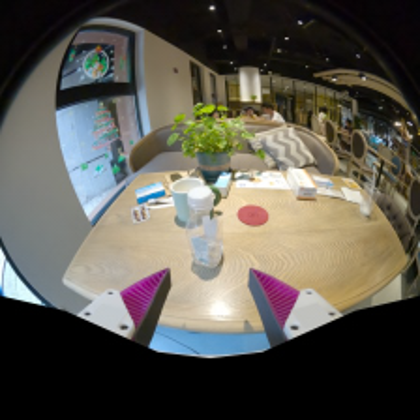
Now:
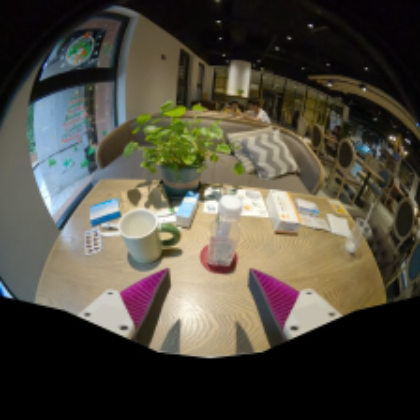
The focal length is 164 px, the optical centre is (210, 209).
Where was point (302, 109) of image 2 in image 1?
[314, 108]
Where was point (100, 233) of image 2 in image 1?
[147, 207]
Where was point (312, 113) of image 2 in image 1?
[324, 111]
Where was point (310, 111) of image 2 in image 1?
[322, 109]
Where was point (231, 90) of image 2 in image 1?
[245, 97]
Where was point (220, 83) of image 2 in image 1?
[233, 91]
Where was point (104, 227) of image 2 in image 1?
[150, 203]
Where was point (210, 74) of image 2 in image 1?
[222, 83]
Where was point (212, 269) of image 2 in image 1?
[249, 222]
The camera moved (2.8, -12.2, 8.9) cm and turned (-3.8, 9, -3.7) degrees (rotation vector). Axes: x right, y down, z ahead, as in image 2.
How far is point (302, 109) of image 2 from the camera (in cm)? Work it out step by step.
Match in image 1: (314, 108)
Lens distortion: too large to triangulate
Depth ≈ 455.4 cm
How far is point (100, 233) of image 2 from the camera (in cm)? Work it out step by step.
Match in image 1: (147, 207)
Lens distortion: too large to triangulate
Depth ≈ 38.2 cm
